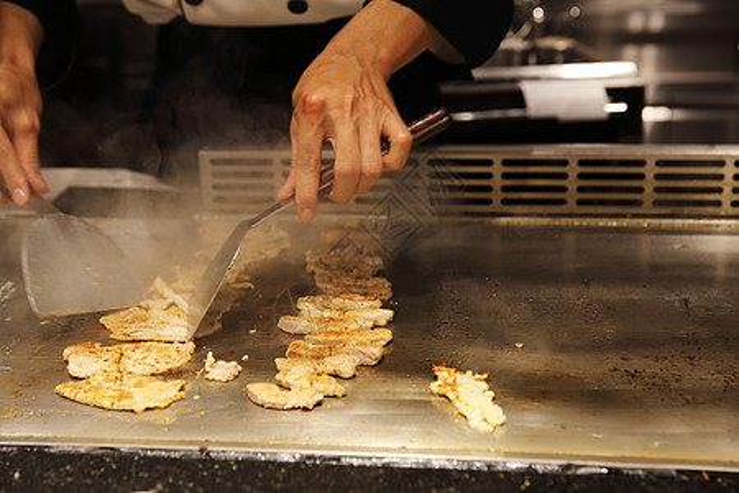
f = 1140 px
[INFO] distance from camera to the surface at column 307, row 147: 81 cm
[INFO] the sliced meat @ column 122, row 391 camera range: 73 cm
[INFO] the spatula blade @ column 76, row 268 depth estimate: 89 cm
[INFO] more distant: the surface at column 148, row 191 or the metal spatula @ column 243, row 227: The surface at column 148, row 191
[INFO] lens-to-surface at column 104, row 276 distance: 89 cm
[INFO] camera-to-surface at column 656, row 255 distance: 96 cm
